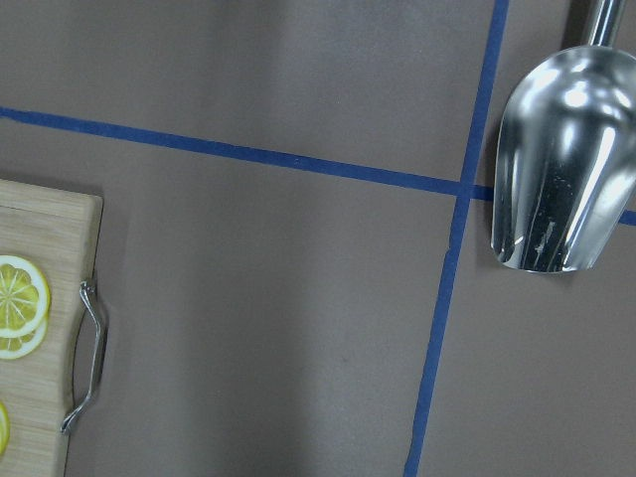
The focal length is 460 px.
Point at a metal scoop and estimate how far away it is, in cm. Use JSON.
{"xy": [560, 169], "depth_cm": 30.1}
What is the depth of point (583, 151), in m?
0.30
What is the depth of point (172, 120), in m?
0.34
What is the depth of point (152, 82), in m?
0.34
